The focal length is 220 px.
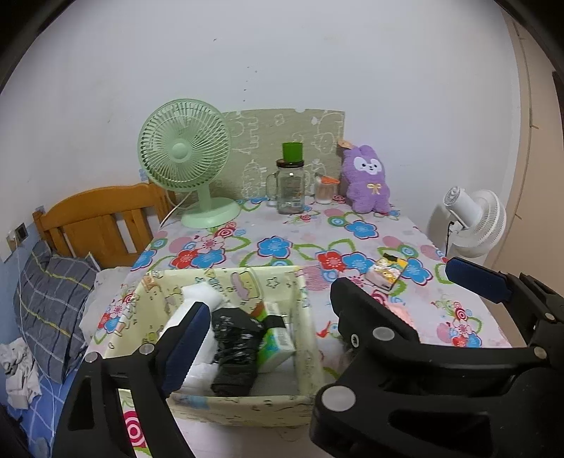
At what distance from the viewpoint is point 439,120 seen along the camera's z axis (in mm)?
553

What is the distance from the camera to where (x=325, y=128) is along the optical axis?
1.925ft

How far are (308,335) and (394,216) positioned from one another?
1.722 ft

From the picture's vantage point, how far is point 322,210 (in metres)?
0.60

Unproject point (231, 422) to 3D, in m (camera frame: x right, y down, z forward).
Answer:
(-0.051, 0.171, 0.154)

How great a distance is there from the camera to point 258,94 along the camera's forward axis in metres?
0.52

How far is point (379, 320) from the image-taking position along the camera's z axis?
0.07m

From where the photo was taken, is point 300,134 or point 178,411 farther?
point 300,134

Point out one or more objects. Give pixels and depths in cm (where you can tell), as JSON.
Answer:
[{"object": "white foam roll", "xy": [201, 299]}, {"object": "bed", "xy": [36, 418]}, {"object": "green packet", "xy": [279, 349], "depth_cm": 20.0}, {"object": "small jar", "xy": [326, 190], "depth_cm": 61.0}, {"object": "purple plush rabbit", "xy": [368, 183], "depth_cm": 55.7}, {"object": "pale yellow fabric storage box", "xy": [226, 282], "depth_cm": 24.4}]

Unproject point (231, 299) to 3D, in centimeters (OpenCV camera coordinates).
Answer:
(-6.4, 6.6, 25.5)

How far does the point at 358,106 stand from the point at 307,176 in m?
0.29

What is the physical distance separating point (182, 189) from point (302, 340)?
1.419 feet

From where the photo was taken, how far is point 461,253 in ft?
2.10

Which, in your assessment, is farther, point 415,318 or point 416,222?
point 416,222

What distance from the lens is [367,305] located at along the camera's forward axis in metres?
0.07

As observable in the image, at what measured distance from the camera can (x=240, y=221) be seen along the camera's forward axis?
0.56m

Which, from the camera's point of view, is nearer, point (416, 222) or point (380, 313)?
point (380, 313)

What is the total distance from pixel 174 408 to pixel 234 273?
0.16 metres
